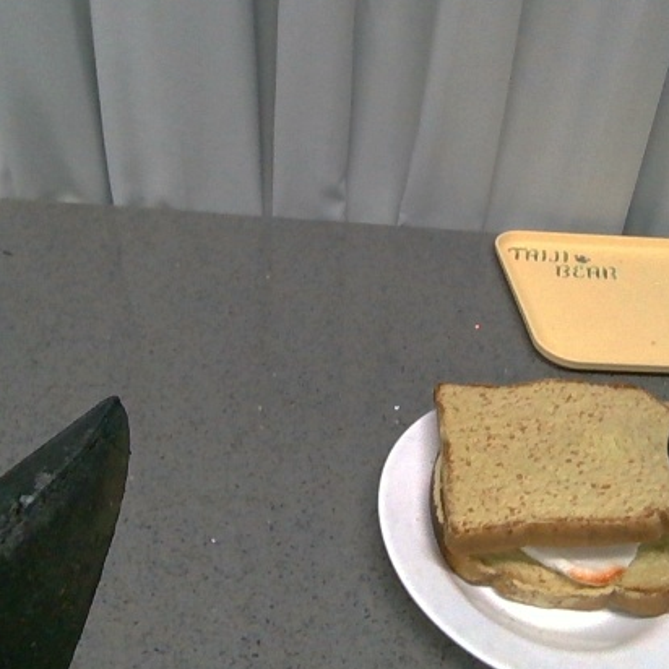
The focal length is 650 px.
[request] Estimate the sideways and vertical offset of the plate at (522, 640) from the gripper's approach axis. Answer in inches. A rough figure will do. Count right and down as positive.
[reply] (3, 9)
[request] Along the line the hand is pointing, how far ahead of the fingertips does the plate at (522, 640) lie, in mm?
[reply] 111
